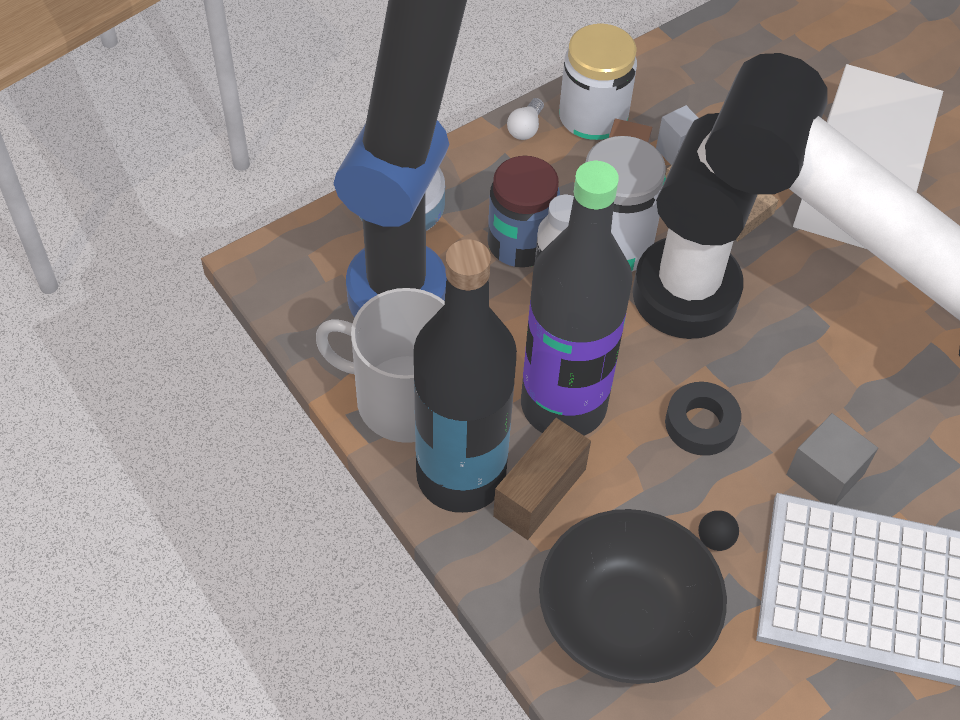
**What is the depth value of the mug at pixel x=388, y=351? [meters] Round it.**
1.2 m

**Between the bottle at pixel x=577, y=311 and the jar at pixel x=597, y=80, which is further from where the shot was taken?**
The jar

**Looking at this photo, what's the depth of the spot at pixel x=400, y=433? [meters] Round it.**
1.2 m

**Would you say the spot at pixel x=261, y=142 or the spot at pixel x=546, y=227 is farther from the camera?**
The spot at pixel x=261, y=142

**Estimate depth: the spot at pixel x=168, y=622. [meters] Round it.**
1.9 m

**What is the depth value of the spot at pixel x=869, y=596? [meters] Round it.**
1.1 m

